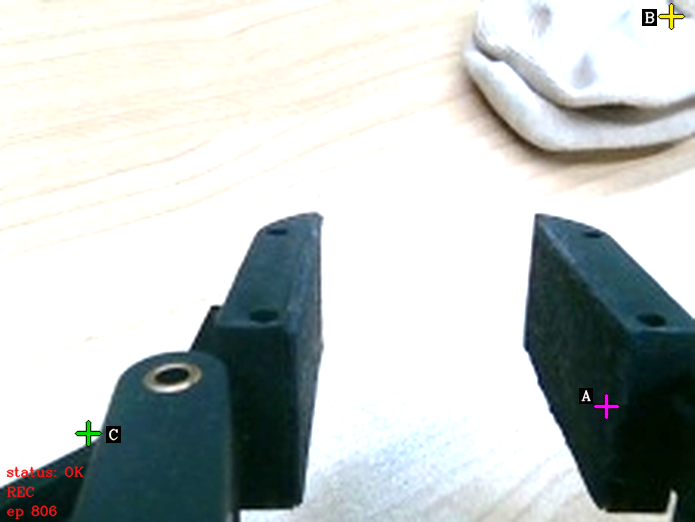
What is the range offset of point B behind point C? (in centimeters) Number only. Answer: 5.5
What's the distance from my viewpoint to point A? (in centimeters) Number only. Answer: 7.6
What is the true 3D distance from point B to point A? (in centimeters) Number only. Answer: 15.1
